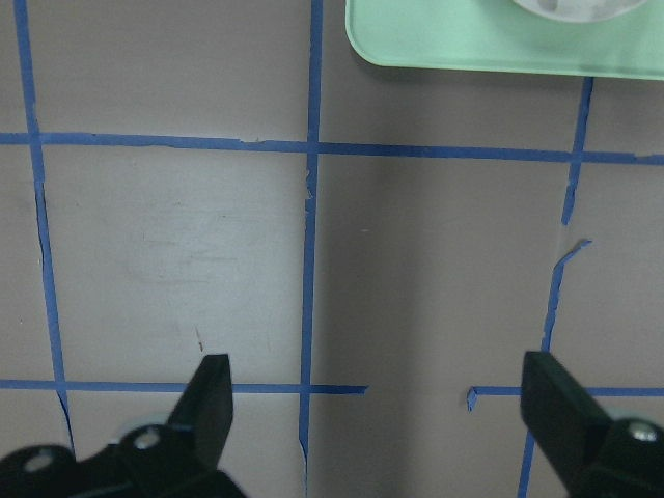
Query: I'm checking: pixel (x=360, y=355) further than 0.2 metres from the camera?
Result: Yes
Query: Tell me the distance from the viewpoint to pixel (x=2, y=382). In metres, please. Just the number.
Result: 0.472
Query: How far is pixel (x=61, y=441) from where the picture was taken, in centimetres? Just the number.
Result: 49.1
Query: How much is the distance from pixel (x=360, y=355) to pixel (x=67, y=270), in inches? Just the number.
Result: 11.3
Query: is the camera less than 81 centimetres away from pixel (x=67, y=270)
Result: Yes
